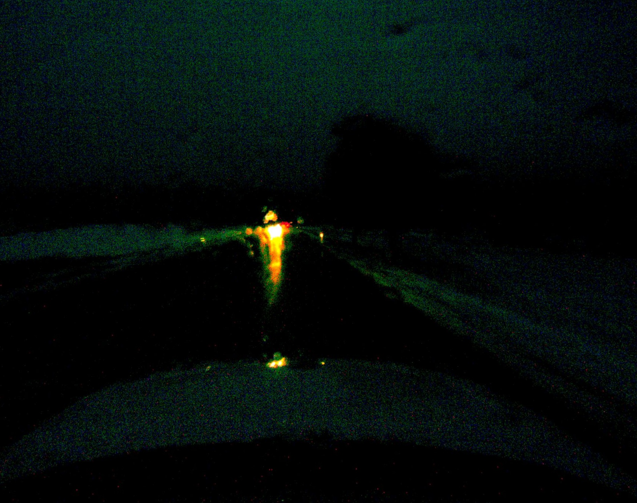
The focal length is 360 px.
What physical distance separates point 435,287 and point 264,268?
567 cm

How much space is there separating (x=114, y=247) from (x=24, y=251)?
6.51 meters

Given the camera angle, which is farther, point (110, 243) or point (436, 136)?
point (110, 243)

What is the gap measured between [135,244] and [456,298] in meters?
24.4

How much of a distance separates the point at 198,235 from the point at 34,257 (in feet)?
41.1

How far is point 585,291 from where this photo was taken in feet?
43.3

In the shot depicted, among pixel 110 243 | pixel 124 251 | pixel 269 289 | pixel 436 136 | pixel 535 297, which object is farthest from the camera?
pixel 110 243

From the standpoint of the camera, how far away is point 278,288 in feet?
28.0

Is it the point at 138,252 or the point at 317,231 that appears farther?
the point at 317,231

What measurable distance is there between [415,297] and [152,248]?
21.9 meters

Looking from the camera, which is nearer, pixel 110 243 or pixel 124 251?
pixel 124 251

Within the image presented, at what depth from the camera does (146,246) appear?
83.8 ft

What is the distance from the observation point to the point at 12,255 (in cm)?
1426

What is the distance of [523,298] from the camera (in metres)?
9.63

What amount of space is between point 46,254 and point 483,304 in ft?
57.7

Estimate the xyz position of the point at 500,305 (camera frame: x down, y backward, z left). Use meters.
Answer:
(1.09, -8.16, -3.79)

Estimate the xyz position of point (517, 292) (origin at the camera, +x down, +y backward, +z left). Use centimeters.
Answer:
(116, -1158, -589)

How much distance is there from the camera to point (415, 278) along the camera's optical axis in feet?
36.4

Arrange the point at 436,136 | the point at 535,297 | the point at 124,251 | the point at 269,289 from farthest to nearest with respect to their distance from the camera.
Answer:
the point at 124,251, the point at 436,136, the point at 535,297, the point at 269,289

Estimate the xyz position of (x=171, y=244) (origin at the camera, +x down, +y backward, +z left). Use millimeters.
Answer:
(-575, -29517, 12473)

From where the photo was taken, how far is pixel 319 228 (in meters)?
27.6

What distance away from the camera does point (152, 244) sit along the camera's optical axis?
27116 mm

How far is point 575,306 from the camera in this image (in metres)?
9.28
